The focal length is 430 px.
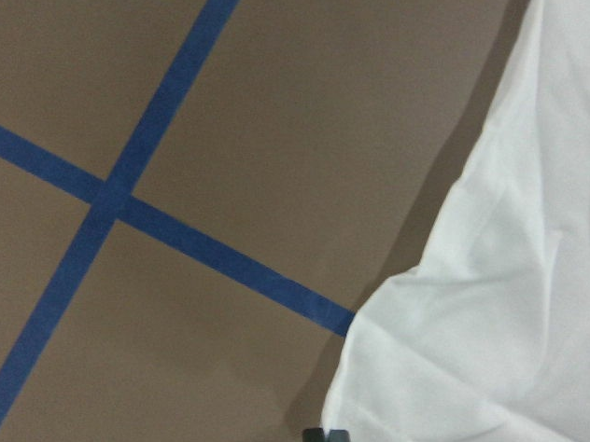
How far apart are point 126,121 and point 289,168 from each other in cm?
6.2

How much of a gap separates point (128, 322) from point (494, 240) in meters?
0.140

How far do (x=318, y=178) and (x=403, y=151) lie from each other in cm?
3.4

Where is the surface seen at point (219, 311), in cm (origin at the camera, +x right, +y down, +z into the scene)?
(-2.8, 3.4, 16.1)

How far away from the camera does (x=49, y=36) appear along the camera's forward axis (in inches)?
6.20

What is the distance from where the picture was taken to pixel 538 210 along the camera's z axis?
16.7 centimetres

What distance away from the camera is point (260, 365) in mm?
162

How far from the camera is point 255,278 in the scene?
0.161 meters

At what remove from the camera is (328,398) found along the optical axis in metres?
0.165

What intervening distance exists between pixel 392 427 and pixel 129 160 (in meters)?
0.142

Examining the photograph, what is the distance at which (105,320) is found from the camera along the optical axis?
0.159m

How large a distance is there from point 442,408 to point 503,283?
0.176 feet

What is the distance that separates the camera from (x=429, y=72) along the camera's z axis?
0.164 m

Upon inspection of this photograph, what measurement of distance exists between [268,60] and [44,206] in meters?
0.098

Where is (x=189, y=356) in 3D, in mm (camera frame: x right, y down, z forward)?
(-39, 50, 160)

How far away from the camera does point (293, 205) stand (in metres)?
0.162

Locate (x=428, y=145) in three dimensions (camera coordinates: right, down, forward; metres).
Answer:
(0.050, -0.028, 0.164)

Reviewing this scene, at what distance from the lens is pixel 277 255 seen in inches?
6.36
